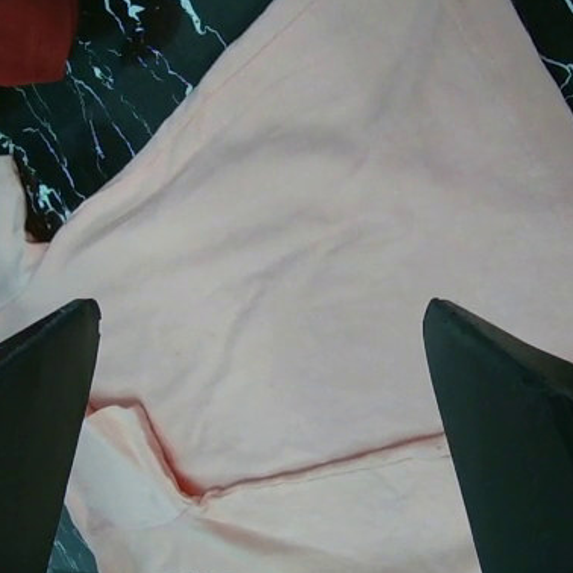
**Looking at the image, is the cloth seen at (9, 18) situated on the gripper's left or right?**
left

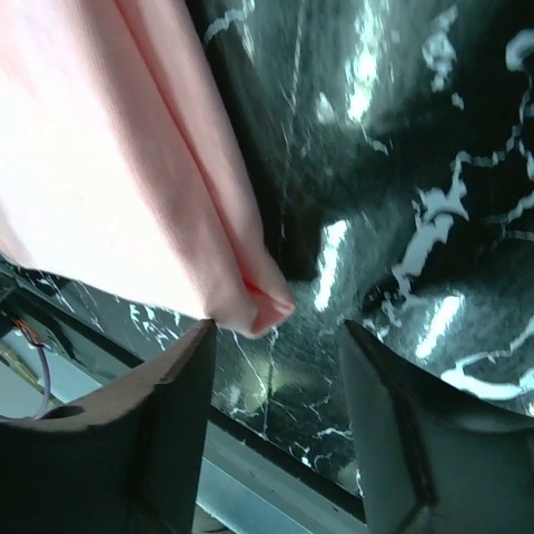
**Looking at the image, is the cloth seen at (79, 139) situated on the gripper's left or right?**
left

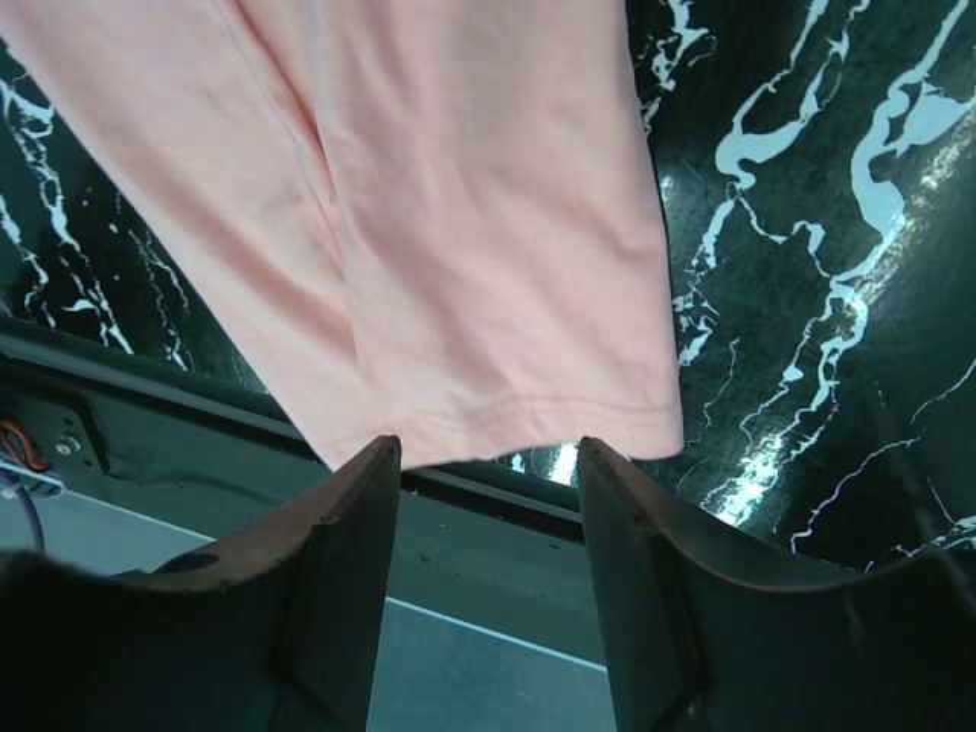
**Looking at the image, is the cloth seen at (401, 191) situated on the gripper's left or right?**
left

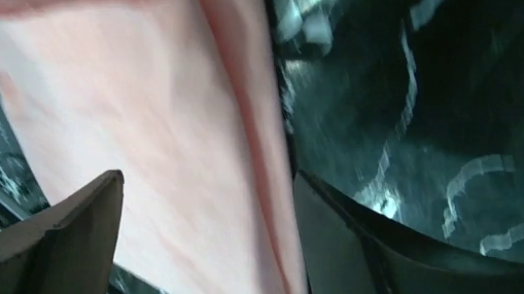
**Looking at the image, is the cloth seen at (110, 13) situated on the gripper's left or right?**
left

